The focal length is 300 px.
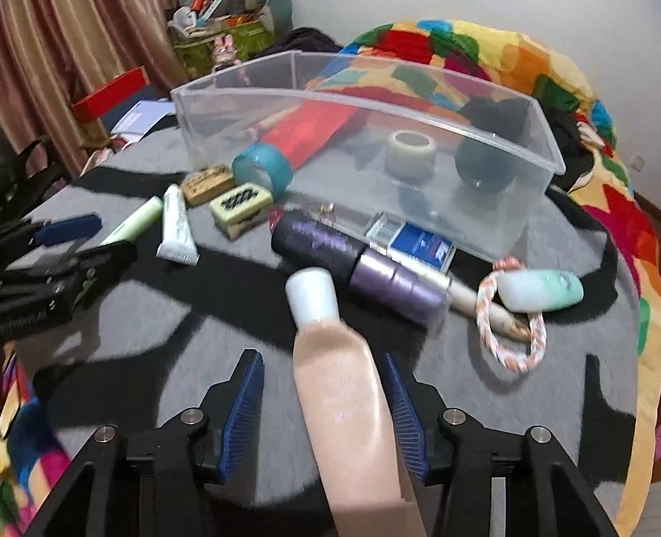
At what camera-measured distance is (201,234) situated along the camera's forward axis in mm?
179

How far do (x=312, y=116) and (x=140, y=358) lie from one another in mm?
154

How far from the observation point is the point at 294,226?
140 millimetres

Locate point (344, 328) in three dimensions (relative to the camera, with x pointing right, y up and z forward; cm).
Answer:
(0.6, -2.3, 11.5)

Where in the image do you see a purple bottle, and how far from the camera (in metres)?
(365, 262), 0.131 metres

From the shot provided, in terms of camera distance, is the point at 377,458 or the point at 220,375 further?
the point at 220,375

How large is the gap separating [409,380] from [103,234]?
23.0cm

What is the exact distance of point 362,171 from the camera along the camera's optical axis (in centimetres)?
16.5

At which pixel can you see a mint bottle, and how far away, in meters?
(542, 289), 0.130 meters

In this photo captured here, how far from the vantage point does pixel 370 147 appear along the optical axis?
15.1 centimetres

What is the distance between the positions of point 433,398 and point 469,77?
265 millimetres

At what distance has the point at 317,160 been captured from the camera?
0.18 metres

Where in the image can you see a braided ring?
(515,346)

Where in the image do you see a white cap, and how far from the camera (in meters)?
(313, 296), 0.121 meters

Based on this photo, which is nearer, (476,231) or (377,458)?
(377,458)

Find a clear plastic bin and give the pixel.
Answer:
(549, 145)

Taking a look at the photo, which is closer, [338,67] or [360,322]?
[360,322]

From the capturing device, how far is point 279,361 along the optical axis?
12.3cm

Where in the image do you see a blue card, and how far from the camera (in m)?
(421, 245), 0.159 m

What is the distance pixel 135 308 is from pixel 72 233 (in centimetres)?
10.1

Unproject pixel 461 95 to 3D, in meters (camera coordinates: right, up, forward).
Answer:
(0.119, 0.158, 0.225)

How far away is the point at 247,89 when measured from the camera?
0.521ft

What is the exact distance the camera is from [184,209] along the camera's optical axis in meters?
0.18
